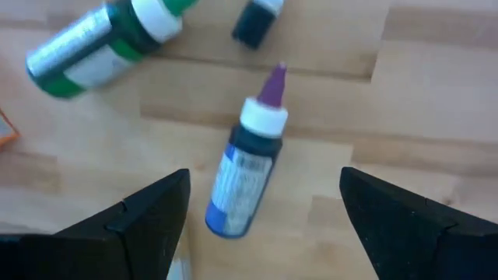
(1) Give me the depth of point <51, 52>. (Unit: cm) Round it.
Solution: about 15 centimeters
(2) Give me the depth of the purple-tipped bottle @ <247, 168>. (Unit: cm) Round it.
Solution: about 16 centimeters
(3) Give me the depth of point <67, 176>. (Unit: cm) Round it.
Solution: about 23 centimeters
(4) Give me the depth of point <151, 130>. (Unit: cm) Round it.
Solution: about 19 centimeters
